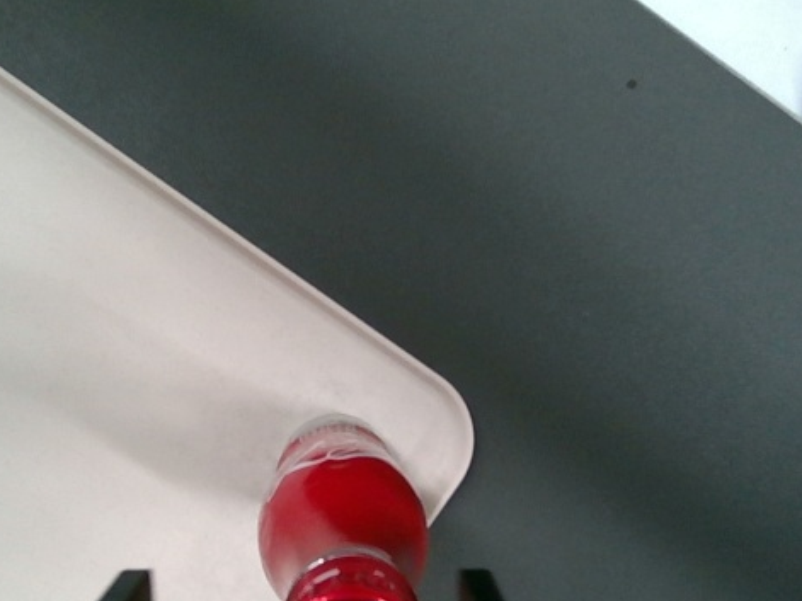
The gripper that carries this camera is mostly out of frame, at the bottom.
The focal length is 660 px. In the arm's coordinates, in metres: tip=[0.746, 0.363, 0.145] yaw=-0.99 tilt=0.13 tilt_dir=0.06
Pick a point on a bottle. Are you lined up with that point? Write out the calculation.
Bottle: pixel (324, 562)
Where the gripper would land: (297, 593)
Error right in the picture: about 0.006 m
Error up in the picture: about 0.013 m
Picture right, in the arm's axes = (cos(yaw), sin(yaw)) = (cos(-0.99), sin(-0.99)) = (0.549, -0.836)
Picture up, in the arm's axes = (-sin(yaw), cos(yaw)) = (0.836, 0.549)
Move = error right * picture right + error up * picture up = 0.006 * (0.549, -0.836) + 0.013 * (0.836, 0.549) = (0.014, 0.002) m
Goal = tip + move = (0.746, 0.363) + (0.014, 0.002) = (0.760, 0.365) m
Length of the move = sqrt(0.014^2 + 0.002^2) = 0.014 m
Lined up (within 0.02 m)? 0.014 < 0.02, so yes
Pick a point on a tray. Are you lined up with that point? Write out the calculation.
Tray: pixel (51, 377)
Where the gripper would land: (297, 593)
Error right in the picture: about -0.115 m
Error up in the picture: about 0.048 m
Picture right, in the arm's axes = (cos(yaw), sin(yaw)) = (cos(-0.99), sin(-0.99)) = (0.549, -0.836)
Picture up, in the arm's axes = (-sin(yaw), cos(yaw)) = (0.836, 0.549)
Move = error right * picture right + error up * picture up = -0.115 * (0.549, -0.836) + 0.048 * (0.836, 0.549) = (-0.023, 0.122) m
Goal = tip + move = (0.746, 0.363) + (-0.023, 0.122) = (0.723, 0.485) m
Length of the move = sqrt((-0.023)^2 + 0.122^2) = 0.124 m
Lined up (within 0.02 m)? 0.124 >= 0.02, so no
